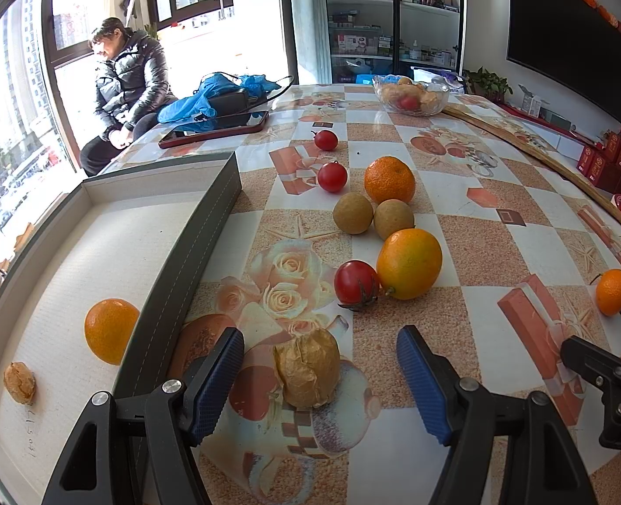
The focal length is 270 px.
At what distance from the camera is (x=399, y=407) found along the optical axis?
96mm

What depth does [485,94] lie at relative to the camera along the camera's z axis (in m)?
1.466

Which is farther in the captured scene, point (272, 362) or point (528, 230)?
point (528, 230)

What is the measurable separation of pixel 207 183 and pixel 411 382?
21.0 cm

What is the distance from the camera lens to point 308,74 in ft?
4.172

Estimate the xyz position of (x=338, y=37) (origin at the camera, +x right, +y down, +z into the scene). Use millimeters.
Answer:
(166, -1408, 1336)

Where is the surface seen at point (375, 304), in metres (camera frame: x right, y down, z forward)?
(0.033, 0.027, 0.133)

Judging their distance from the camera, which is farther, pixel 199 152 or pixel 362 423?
pixel 199 152

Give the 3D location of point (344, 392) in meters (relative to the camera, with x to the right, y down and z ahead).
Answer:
(0.014, 0.059, 0.103)

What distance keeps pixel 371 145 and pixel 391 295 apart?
19.9 centimetres

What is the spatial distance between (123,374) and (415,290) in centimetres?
13.3

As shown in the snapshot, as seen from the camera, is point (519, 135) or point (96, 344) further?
point (519, 135)

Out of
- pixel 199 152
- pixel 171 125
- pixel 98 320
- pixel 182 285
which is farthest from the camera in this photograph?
pixel 171 125

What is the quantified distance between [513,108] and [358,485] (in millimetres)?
2426

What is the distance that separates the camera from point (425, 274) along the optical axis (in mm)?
118

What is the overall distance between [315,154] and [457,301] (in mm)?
192

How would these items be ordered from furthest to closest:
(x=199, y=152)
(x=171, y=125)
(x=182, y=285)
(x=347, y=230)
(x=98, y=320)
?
1. (x=171, y=125)
2. (x=199, y=152)
3. (x=347, y=230)
4. (x=182, y=285)
5. (x=98, y=320)

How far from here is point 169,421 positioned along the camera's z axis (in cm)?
5.6

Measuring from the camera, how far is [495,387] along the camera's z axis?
9.3 cm

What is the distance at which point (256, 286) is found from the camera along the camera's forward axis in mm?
146

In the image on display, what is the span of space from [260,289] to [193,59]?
166.8cm

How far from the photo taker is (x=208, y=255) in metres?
0.163

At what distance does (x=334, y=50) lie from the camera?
1.407 m
